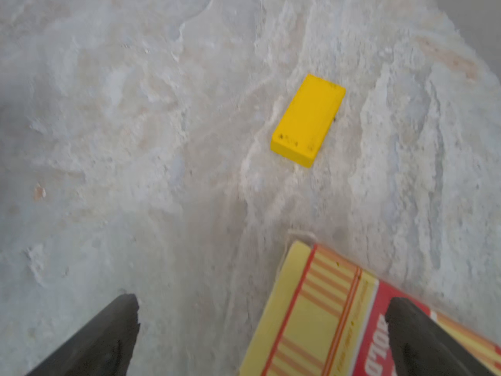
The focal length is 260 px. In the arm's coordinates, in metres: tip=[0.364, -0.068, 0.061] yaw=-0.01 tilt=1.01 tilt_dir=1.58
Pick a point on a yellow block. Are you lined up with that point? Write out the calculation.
Yellow block: at (307, 119)
Spot straight below the gripper: (264, 311)
Error right in the picture ≈ 0.029 m
Error up in the picture ≈ 0.106 m
Picture right, in the arm's axes = (cos(yaw), sin(yaw)) = (cos(-0.01), sin(-0.01)) = (1.000, -0.010)
Picture up, in the arm's axes = (-sin(yaw), cos(yaw)) = (0.010, 1.000)
Move = error right × picture right + error up × picture up = 0.029 × (1.000, -0.010) + 0.106 × (0.010, 1.000) = (0.030, 0.106) m
New position = tip + move = (0.364, -0.068) + (0.030, 0.106) = (0.394, 0.038) m
Distance to move = √(0.030² + 0.106²) = 0.110 m
Lined up (within 0.02 m)? 0.110 ≥ 0.02, so no
